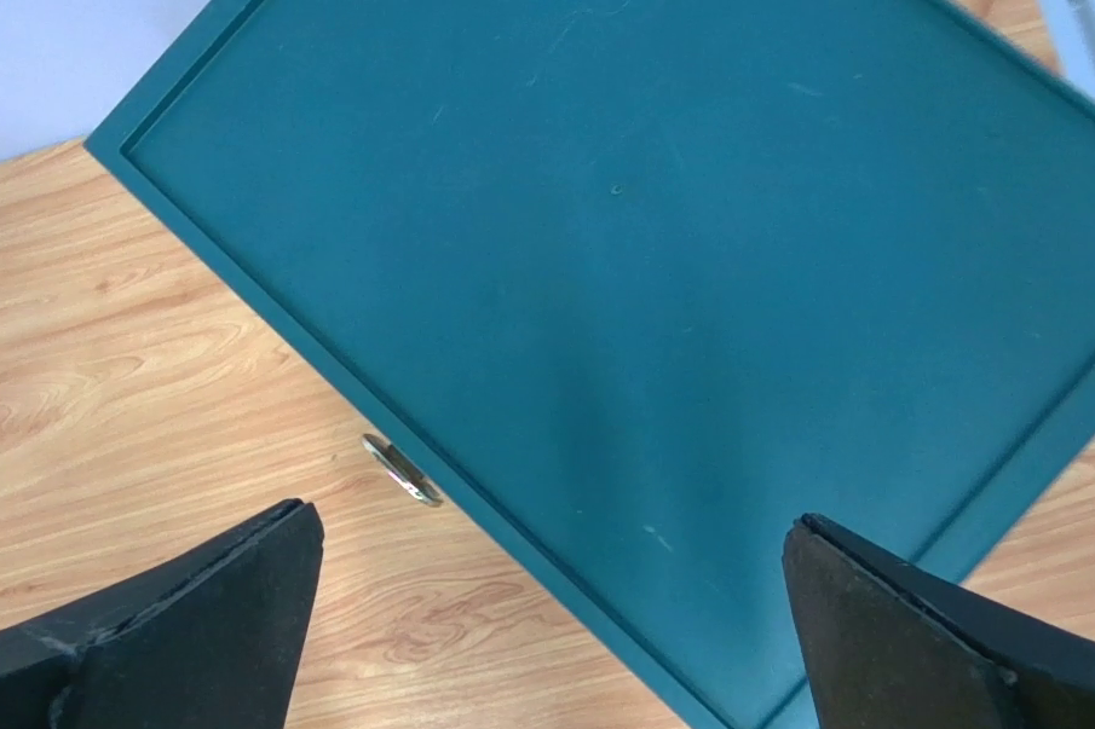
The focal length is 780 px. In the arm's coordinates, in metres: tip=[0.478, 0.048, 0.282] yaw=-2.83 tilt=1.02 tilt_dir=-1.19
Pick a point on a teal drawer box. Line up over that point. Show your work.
Teal drawer box: at (666, 273)
Where the gripper would land: (600, 528)
Gap right in the picture ~ 0.024 m
Gap up in the picture ~ 0.085 m
Picture right, in the arm's axes = (cos(yaw), sin(yaw)) = (cos(-2.83), sin(-2.83)) = (-0.952, -0.307)
Picture up, in the arm's axes = (-sin(yaw), cos(yaw)) = (0.307, -0.952)
Move = gap right * picture right + gap up * picture up = 0.024 * (-0.952, -0.307) + 0.085 * (0.307, -0.952) = (0.003, -0.088) m
Target = tip + move = (0.478, 0.048) + (0.003, -0.088) = (0.481, -0.040) m
Distance to move = sqrt(0.003**2 + (-0.088)**2) = 0.088 m
Lined up before moving (within 0.02 m)? 0.088 >= 0.02, so no
